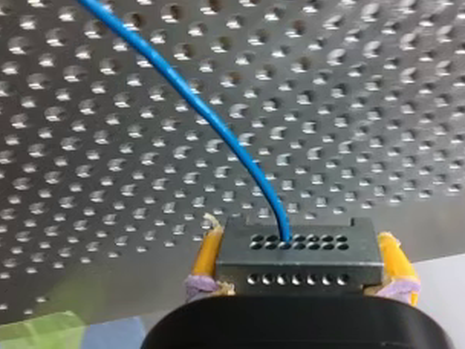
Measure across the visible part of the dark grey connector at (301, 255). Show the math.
Real size ≈ 4.0 cm
Opposite edges: (217, 255), (380, 255)
Size in pixels = 380 - 217 = 163 px
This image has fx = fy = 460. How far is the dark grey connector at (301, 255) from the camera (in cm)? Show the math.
Depth = focal length · real size / size in pixels = 460 · 4.0 / 163 = 11.3 cm
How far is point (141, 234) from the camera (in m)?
0.317
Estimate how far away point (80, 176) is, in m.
0.286
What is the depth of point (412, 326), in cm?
7.9
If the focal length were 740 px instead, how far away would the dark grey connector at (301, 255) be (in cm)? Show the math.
Depth = focal length · real size / size in pixels = 740 · 4.0 / 163 = 18.2 cm
